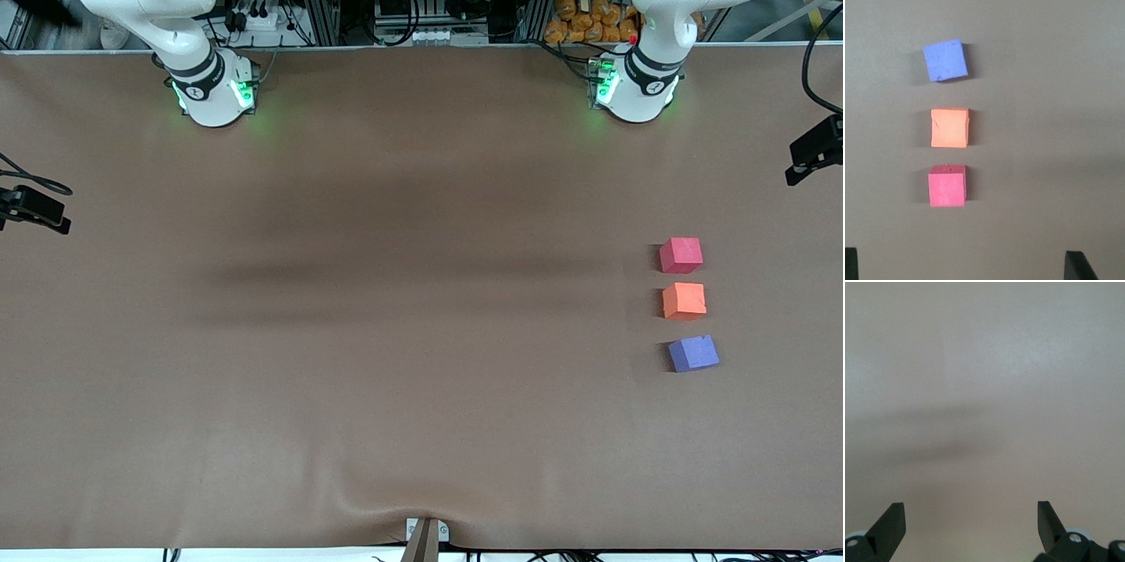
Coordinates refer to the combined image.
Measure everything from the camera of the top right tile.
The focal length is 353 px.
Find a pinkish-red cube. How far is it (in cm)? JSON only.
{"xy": [947, 187], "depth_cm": 60.8}
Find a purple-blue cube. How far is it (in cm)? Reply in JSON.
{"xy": [945, 61], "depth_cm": 57.2}
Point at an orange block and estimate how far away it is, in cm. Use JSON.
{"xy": [948, 127], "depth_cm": 59.5}
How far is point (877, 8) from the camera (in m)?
0.614
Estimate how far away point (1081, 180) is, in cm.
66.2
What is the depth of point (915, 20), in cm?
61.7
